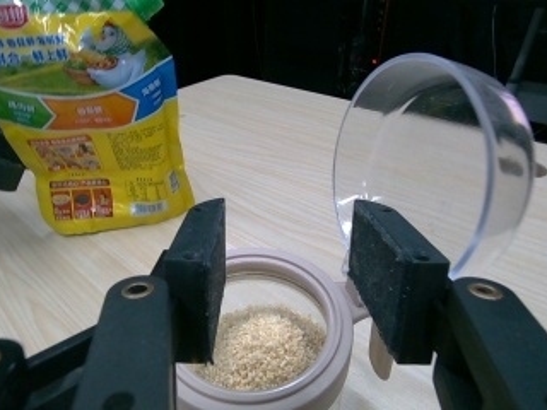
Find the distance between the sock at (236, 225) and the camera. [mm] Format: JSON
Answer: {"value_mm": null}
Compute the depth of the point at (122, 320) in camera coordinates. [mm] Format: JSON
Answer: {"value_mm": 60}
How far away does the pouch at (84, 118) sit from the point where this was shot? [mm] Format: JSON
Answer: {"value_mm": 277}
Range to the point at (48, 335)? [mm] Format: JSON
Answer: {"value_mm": 244}
